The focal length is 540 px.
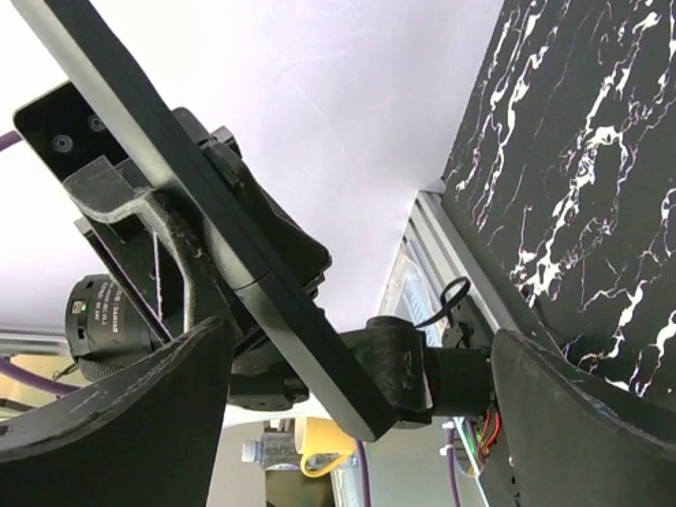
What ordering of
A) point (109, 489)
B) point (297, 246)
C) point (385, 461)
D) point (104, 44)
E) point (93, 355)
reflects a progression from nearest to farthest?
point (109, 489) → point (104, 44) → point (297, 246) → point (93, 355) → point (385, 461)

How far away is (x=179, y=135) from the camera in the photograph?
0.13 m

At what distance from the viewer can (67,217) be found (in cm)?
66.8

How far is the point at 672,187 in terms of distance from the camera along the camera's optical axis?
32.0 centimetres

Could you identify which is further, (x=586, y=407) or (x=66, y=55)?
(x=66, y=55)

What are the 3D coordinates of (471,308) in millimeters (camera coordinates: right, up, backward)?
(135, -55, -529)

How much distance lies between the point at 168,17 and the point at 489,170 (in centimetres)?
36.5

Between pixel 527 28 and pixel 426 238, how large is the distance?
0.27 m

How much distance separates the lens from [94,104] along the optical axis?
141 mm

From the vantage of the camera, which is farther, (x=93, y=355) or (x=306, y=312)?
(x=93, y=355)

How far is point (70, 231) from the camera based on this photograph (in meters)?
0.68

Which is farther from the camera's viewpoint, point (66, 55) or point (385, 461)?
point (385, 461)

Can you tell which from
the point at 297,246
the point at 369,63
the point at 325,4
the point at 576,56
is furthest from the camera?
the point at 369,63

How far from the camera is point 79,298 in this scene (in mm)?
292

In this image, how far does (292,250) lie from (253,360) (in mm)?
118

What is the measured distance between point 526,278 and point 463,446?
187 mm

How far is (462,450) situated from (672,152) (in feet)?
1.09

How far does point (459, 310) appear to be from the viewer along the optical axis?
1.814 feet

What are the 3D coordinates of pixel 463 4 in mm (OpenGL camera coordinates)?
(137, 270, -583)

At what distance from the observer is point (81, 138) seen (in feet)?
0.82

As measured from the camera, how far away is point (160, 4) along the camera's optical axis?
0.56 meters

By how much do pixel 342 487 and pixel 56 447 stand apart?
0.93m

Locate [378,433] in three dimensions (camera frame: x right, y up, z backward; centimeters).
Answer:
(1.1, -4.9, -14.3)
